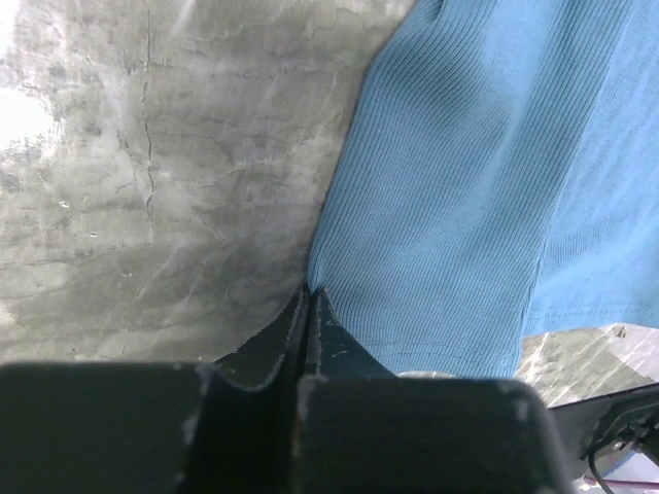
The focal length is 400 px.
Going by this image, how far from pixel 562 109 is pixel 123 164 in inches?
5.65

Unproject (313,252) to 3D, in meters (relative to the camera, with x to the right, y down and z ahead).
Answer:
(-0.005, 0.001, 0.142)

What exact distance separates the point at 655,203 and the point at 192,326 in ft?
0.781

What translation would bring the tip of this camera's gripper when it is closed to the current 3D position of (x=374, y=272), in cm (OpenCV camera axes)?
(2.3, -0.9, 0.2)

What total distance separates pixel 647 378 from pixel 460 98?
38.1 centimetres

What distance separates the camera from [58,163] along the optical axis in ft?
0.325

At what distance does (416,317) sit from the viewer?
167 millimetres

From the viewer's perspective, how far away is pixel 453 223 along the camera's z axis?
0.502 ft

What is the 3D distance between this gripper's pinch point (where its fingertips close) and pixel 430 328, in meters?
0.056

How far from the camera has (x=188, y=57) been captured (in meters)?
0.099

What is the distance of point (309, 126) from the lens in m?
0.120

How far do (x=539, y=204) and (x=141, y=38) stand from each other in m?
0.141

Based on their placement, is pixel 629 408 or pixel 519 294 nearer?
pixel 519 294

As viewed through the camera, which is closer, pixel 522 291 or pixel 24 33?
pixel 24 33

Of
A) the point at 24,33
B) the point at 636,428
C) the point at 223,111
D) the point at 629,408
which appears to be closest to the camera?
the point at 24,33

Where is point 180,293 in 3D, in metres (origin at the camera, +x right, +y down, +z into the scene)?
(-0.048, 0.014, 0.131)

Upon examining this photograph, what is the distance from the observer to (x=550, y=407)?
307mm

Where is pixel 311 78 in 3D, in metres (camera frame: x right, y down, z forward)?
(-0.005, -0.048, 0.114)

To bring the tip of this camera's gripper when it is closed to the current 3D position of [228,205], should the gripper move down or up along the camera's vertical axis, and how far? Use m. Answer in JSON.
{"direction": "up", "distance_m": 0.031}

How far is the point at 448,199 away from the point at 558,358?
0.624 feet

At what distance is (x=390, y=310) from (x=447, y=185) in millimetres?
54

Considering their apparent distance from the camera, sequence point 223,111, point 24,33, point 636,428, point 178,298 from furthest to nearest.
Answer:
point 636,428 → point 178,298 → point 223,111 → point 24,33

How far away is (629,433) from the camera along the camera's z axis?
386 millimetres

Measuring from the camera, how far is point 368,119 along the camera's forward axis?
0.124m

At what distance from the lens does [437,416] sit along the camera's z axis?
3.2cm

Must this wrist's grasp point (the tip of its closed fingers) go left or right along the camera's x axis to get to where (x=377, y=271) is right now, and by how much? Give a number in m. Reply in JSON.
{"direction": "right", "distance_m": 0.024}

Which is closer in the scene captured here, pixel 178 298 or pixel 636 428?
pixel 178 298
